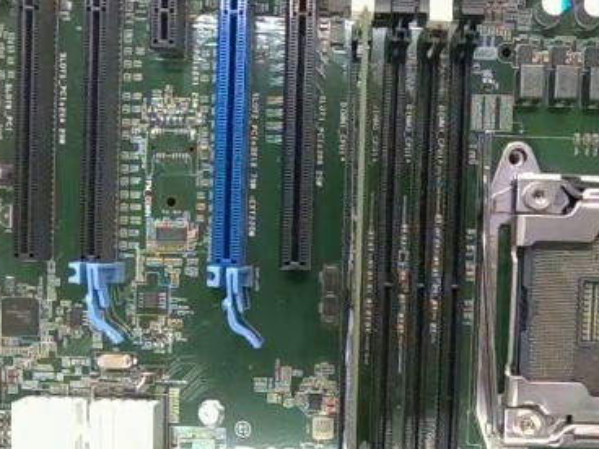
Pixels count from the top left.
i need the depth for the spot at pixel (554, 313)
Use inches.

around 7.5 inches

Can you measure the spot at pixel (554, 313) to the spot at pixel (573, 332) (inches)?

around 0.3 inches

Find the distance between the spot at pixel (223, 360) and the camera. Use inches.

around 7.9 inches

Give me the range from the camera to the spot at pixel (166, 293). Use inches.

around 8.0 inches

How far does the camera sit from the spot at pixel (573, 332) (inches)?

around 7.5 inches

Find the distance between the spot at pixel (456, 96) and the camera. Use inches.

around 7.9 inches

